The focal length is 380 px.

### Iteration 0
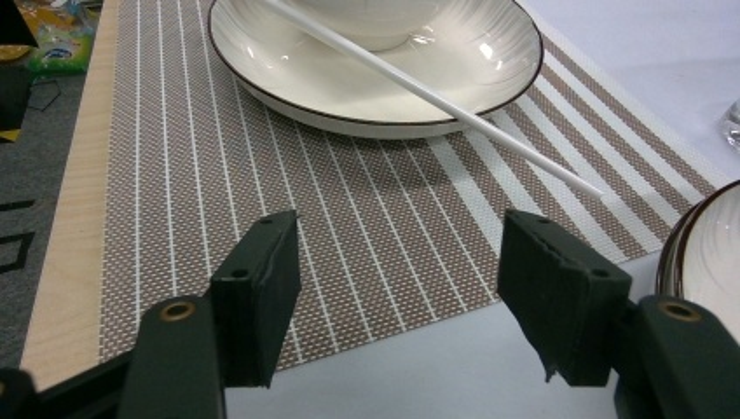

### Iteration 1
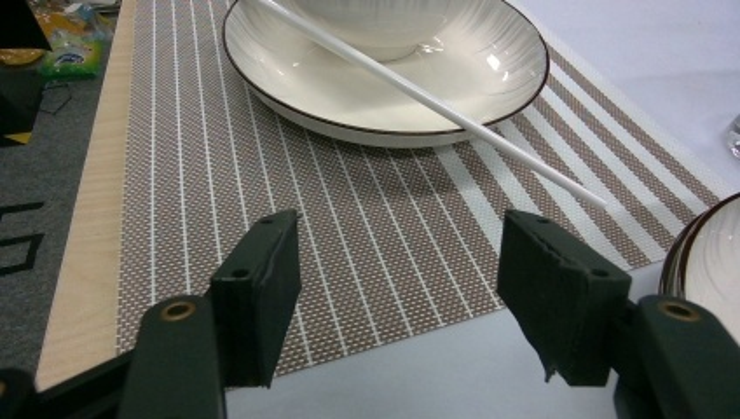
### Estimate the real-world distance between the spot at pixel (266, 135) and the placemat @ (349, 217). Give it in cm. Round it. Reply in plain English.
In the real scene, the spot at pixel (266, 135) and the placemat @ (349, 217) are separated by 7 centimetres, point to point.

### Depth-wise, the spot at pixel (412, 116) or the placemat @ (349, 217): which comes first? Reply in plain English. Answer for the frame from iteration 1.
Looking at the spot at pixel (412, 116) and the placemat @ (349, 217), what sits nearer the lens is the placemat @ (349, 217).

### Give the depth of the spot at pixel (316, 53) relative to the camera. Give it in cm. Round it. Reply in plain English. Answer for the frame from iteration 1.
The camera is separated from the spot at pixel (316, 53) by 24 centimetres.

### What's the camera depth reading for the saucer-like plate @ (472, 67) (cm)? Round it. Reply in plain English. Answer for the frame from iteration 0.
By my estimate, the saucer-like plate @ (472, 67) is 23 centimetres from the camera.

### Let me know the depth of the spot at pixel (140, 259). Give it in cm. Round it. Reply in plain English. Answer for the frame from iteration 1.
The spot at pixel (140, 259) is at a depth of 15 centimetres.

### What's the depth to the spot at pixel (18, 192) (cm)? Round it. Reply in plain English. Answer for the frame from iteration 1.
The distance between the lens and the spot at pixel (18, 192) is 94 centimetres.

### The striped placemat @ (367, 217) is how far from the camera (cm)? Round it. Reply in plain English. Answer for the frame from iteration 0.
From the lens, the striped placemat @ (367, 217) is about 17 centimetres away.

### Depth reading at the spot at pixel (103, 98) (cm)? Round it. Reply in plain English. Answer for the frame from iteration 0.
The distance between the camera and the spot at pixel (103, 98) comes out to 23 centimetres.

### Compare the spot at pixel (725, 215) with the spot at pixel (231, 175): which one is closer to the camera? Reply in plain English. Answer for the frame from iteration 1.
For the spot at pixel (725, 215) versus the spot at pixel (231, 175), closer to the camera is the spot at pixel (725, 215).

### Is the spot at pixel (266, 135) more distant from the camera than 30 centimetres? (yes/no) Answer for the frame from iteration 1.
No.

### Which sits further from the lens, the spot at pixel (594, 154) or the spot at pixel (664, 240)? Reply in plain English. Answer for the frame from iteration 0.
Of the spot at pixel (664, 240) and the spot at pixel (594, 154), the camera is farther from the spot at pixel (594, 154).

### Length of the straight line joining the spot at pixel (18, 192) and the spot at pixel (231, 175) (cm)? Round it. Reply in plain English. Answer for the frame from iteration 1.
As the crow flies, the spot at pixel (18, 192) to the spot at pixel (231, 175) is 111 centimetres.

